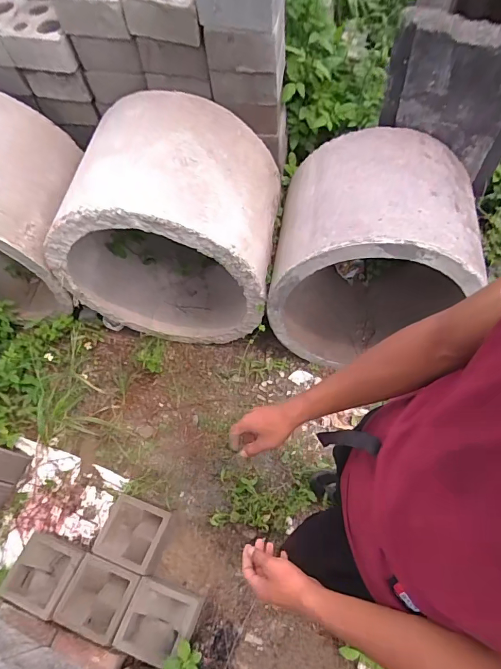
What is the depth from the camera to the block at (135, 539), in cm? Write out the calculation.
Edge pixels: (146, 502), (118, 565)
True size parallel to the image plane: about 23.7 cm
Apparent size = sqrt((146 - 118)^2 + (565 - 502)^2) = 69 px
Focal length: about 400 px
Depth = focal length * true size / apparent size = 400 * 23.7 / 69 = 137.4 cm
